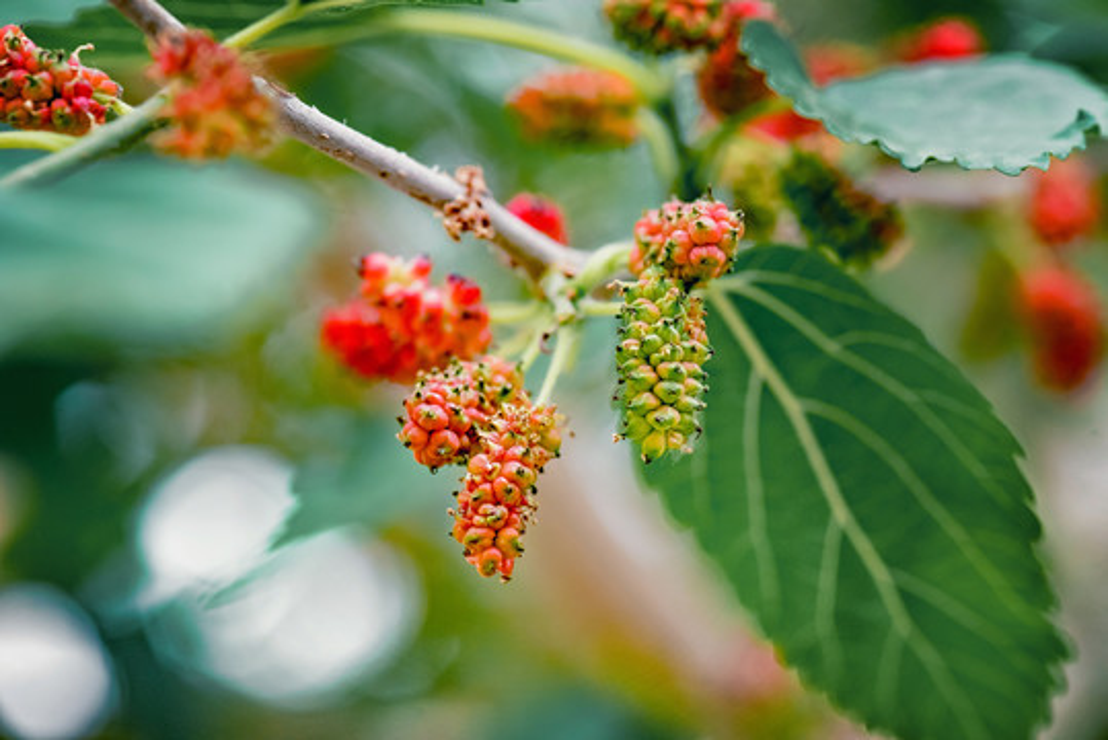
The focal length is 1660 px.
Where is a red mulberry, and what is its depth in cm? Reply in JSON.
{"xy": [504, 486], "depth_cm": 19.8}
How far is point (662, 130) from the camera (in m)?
0.29
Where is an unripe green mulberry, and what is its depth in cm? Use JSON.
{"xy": [660, 364], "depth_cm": 19.8}
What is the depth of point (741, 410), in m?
0.27
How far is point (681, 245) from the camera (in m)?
0.21
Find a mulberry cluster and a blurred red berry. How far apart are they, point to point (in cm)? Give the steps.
Mulberry cluster: pixel (486, 451), depth ≈ 20.2 cm
Blurred red berry: pixel (405, 321), depth ≈ 22.8 cm
Difference across the image ≈ 2.0 cm
Depth difference = 22.8 - 20.2 = 2.6 cm
Total distance = sqrt(difference across the image^2 + depth difference^2) = sqrt(2.0^2 + 2.6^2) = 3.3 cm
